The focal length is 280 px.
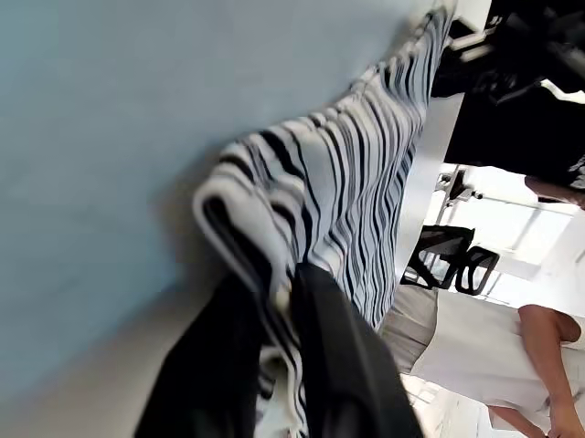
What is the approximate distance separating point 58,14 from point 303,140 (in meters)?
0.06

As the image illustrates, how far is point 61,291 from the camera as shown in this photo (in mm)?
61

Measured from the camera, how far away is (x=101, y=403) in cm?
7.8

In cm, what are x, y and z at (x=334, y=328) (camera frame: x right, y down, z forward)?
(1.0, 2.1, 6.3)

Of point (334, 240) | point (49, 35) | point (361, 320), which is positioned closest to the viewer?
point (49, 35)

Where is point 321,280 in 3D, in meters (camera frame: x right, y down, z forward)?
(0.008, 0.011, 0.074)

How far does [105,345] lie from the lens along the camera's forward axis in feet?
0.24

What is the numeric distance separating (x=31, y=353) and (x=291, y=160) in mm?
76

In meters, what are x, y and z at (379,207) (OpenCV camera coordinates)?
(0.050, -0.017, 0.153)

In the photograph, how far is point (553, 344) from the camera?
823 mm

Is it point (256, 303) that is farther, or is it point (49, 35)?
point (256, 303)

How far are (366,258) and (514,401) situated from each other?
1.08 meters

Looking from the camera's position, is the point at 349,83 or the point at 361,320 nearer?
the point at 361,320

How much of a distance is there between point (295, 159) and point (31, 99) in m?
0.06

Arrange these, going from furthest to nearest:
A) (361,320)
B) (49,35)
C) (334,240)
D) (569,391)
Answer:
(569,391) → (334,240) → (361,320) → (49,35)

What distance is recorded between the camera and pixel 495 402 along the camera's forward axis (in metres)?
0.88

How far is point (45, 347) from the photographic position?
0.06 m

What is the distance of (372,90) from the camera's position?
0.12 meters

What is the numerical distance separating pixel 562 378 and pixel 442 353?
1.085 feet

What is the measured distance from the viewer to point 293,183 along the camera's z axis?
3.12 inches

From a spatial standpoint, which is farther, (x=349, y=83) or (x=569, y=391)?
(x=569, y=391)

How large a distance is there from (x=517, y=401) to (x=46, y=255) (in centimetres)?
121.1

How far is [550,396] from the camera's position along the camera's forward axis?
79.7 centimetres
